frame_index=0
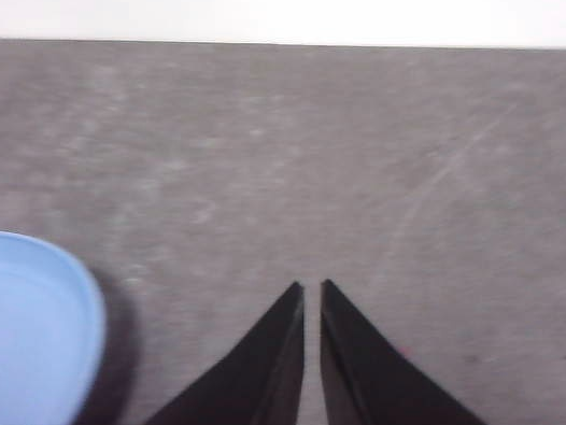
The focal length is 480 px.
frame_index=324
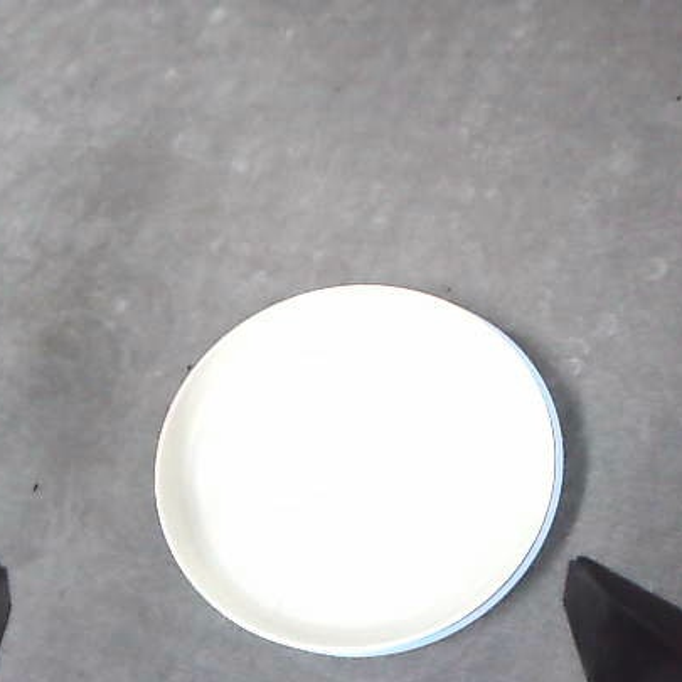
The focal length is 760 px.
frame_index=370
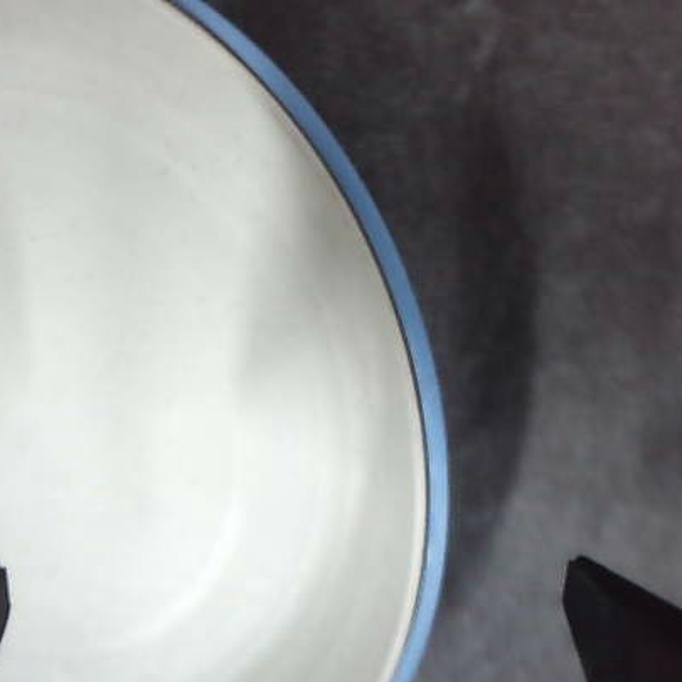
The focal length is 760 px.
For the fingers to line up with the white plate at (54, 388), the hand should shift 57 millimeters left.
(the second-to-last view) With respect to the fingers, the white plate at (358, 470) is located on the right.
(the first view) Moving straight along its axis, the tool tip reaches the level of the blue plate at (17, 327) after 109 millimeters.
